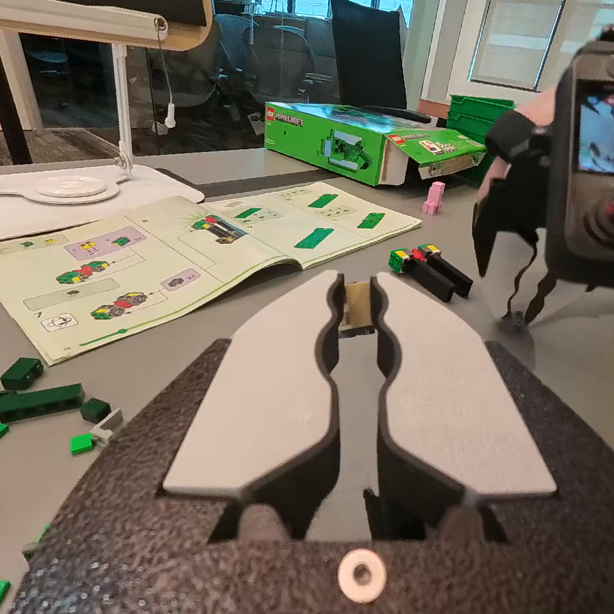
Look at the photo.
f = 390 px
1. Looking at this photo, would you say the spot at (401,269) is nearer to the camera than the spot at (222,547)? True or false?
false
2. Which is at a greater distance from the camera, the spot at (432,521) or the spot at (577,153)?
the spot at (577,153)
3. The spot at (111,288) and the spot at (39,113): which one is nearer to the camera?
the spot at (111,288)
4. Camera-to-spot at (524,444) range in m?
0.066 m
